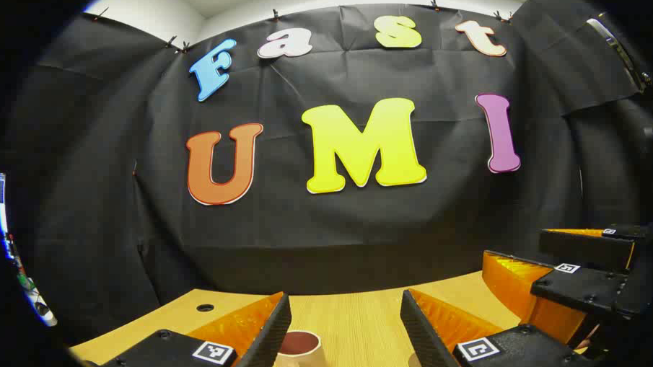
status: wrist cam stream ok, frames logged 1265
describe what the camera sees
A wooden table with a small cup between orange gripper fingers, in front of a black backdrop with colorful letters spelling "Fast UMI".
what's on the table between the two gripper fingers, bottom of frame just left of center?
a small round cup
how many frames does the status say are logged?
The status says 1265 frames are logged.
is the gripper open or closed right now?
The gripper is open, with a gap between its fingers.
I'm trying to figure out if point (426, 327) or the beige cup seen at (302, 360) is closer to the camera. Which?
point (426, 327)
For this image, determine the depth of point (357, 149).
65.2 cm
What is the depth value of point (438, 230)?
58.4 cm
